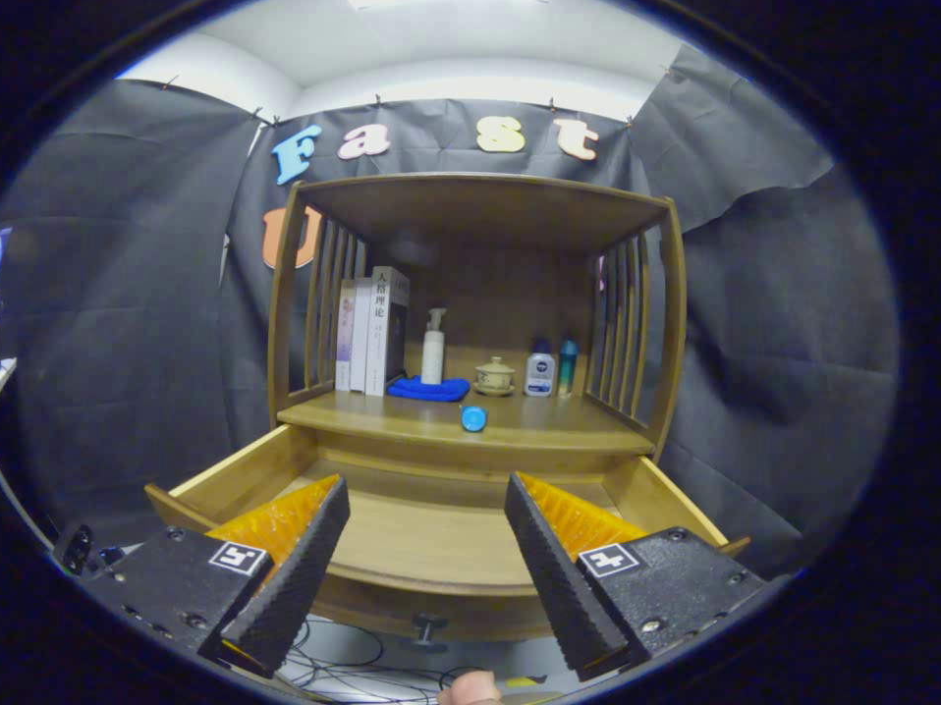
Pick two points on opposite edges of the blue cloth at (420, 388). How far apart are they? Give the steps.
True span ≈ 15.2 cm
Edge pixels: (389, 387), (468, 390)
Span in pixels = √((468 - 389)² + (390 - 387)²) = 79 px
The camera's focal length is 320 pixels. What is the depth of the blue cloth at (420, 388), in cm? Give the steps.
Depth = focal length × true span / span in pixels = 320 × 15.2 / 79 = 61.6 cm
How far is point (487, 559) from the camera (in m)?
0.271
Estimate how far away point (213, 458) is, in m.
1.027
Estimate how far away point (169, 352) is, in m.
0.848
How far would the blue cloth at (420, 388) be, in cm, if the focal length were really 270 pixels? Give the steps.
Depth = focal length × true span / span in pixels = 270 × 15.2 / 79 = 51.9 cm
